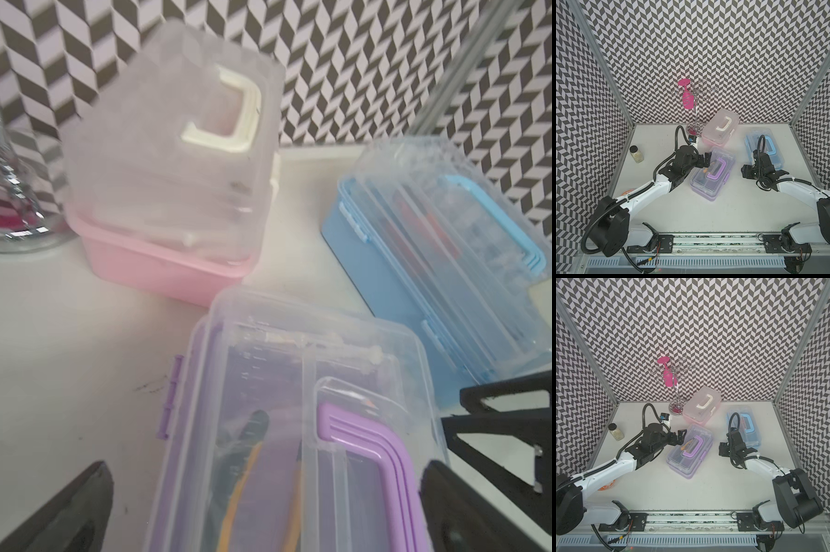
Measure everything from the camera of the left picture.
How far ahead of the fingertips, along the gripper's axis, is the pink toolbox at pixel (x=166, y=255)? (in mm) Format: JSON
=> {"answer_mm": 176}
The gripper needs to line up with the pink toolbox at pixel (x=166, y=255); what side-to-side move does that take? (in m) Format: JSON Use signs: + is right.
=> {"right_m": -0.064}
